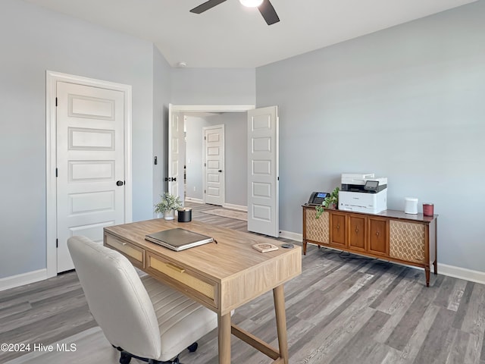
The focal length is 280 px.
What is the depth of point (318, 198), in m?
3.855
